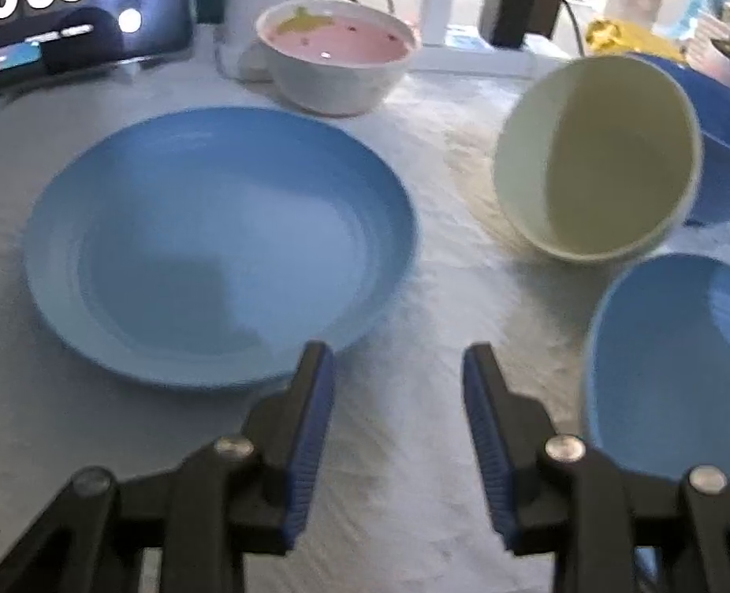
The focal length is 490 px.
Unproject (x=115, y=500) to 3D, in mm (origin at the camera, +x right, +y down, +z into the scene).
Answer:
(-44, 37, 73)

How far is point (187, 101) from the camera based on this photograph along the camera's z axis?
0.332m

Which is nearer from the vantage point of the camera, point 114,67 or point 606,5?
point 114,67

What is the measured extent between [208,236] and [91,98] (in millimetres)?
206

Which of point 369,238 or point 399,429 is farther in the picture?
point 369,238

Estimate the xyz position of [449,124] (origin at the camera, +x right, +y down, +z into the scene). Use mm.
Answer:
(65, -131, 351)

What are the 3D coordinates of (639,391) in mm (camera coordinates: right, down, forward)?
(121, 46, 189)

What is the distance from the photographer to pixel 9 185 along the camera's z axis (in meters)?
0.247

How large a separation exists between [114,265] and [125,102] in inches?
7.19

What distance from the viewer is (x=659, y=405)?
0.615 ft

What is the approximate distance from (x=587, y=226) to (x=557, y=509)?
0.752 ft

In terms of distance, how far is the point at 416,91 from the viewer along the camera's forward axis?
0.382 meters

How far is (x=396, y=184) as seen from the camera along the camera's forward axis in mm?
252

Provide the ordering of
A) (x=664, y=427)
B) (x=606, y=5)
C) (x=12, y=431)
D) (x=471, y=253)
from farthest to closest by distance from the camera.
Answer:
(x=606, y=5) → (x=471, y=253) → (x=664, y=427) → (x=12, y=431)

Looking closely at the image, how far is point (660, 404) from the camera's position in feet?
0.616

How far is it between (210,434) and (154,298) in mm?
72

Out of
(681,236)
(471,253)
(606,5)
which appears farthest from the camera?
(606,5)

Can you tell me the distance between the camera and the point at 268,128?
0.931ft

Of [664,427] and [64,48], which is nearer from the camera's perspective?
[664,427]

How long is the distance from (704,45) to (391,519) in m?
0.617

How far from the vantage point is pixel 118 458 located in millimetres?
162

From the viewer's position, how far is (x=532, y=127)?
26.9 centimetres

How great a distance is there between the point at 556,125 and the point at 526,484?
25.6 centimetres
